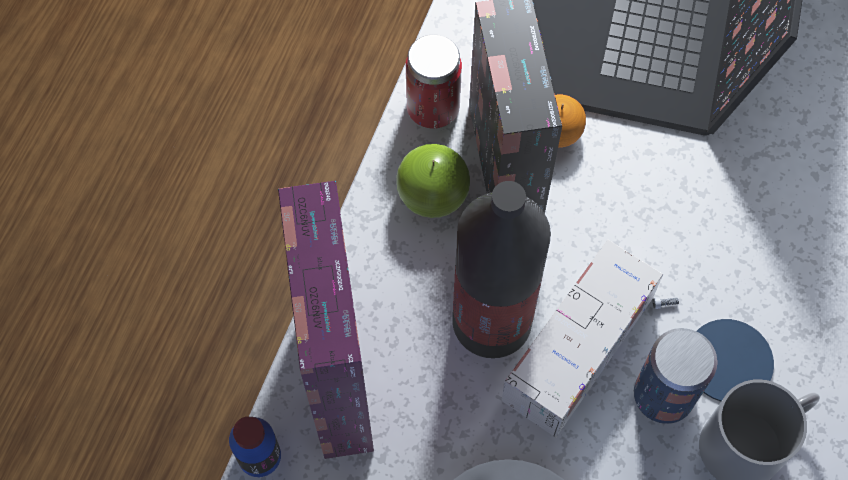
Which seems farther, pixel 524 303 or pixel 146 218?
pixel 146 218

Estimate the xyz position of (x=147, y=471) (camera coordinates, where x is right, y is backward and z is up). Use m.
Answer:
(-0.448, -2.083, -0.375)

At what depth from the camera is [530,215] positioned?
116.7 centimetres

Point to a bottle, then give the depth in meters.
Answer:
[255,446], 1.272 meters

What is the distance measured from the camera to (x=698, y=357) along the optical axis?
1272 mm

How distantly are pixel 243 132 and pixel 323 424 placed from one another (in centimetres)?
118.5

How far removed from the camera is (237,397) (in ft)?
7.003

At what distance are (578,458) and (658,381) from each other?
0.140 m

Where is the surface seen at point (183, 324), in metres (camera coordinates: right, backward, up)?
(-0.409, -2.187, -0.144)

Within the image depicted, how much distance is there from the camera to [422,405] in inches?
54.27

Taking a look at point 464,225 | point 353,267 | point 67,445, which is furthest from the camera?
point 67,445

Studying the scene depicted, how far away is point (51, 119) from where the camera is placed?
2351mm

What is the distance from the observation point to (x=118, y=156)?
7.612ft

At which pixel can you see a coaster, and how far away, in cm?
[736,355], 139.7 cm

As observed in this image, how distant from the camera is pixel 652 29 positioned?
1.559m

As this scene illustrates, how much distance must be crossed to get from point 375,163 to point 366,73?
3.022ft

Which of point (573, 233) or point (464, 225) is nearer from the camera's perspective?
point (464, 225)

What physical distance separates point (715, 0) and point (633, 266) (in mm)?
406

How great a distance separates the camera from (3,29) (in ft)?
7.977
